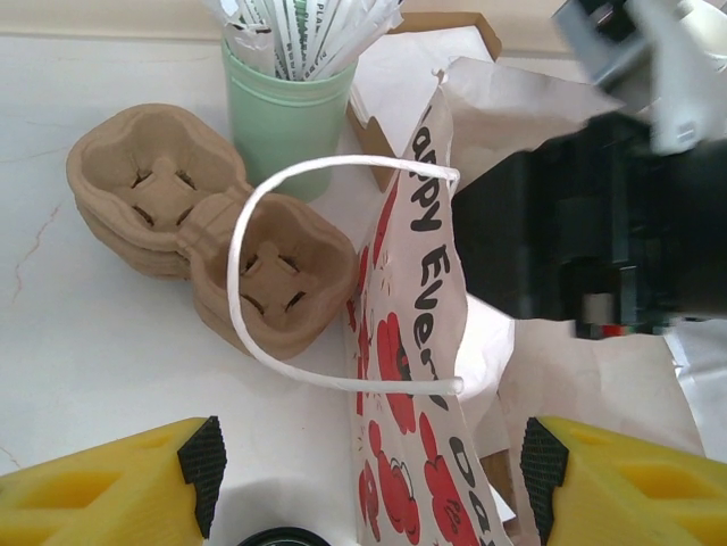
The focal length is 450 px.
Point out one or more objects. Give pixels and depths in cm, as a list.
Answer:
- carriers (153, 183): 35.0 cm

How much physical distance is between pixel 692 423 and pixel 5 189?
0.531 m

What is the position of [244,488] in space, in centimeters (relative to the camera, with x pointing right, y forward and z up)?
(-9.0, 33.4, -16.3)

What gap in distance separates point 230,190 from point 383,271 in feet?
0.575

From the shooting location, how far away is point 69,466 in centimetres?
7.1

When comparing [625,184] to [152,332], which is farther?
[152,332]

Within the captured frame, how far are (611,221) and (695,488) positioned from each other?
0.075 meters

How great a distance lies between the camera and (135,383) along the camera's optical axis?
0.350 meters

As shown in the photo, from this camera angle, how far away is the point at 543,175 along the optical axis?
15.2cm

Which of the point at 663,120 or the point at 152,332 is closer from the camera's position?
the point at 663,120

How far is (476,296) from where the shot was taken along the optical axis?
17.2 centimetres

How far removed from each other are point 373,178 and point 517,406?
27.7cm

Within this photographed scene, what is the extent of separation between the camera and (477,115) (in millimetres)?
219

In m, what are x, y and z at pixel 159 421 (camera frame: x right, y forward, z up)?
(-0.158, 0.342, -0.115)

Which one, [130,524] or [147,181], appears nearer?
[130,524]

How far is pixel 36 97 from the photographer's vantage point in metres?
0.447

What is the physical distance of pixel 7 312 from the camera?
35.4 centimetres

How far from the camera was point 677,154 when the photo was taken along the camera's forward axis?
0.428ft
